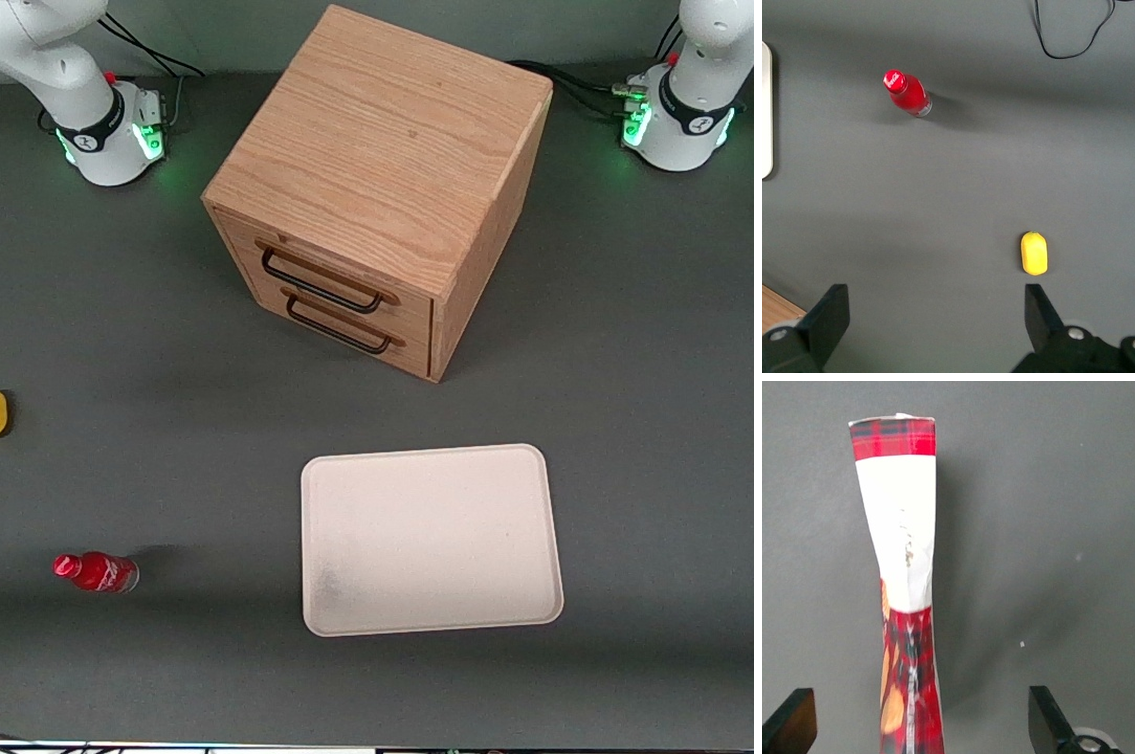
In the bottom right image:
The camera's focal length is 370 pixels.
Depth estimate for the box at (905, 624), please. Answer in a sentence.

The estimated depth of the box at (905, 624) from the camera is 18.8 centimeters.

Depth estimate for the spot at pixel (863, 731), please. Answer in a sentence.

The estimated depth of the spot at pixel (863, 731) from the camera is 30.9 centimeters.

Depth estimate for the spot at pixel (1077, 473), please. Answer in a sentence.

The estimated depth of the spot at pixel (1077, 473) from the camera is 28.7 centimeters.

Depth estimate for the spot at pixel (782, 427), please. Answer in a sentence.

The estimated depth of the spot at pixel (782, 427) from the camera is 27.1 centimeters.

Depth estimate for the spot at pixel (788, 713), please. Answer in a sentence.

The estimated depth of the spot at pixel (788, 713) from the camera is 12.4 centimeters.

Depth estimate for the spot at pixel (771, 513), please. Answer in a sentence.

The estimated depth of the spot at pixel (771, 513) from the camera is 27.9 centimeters.

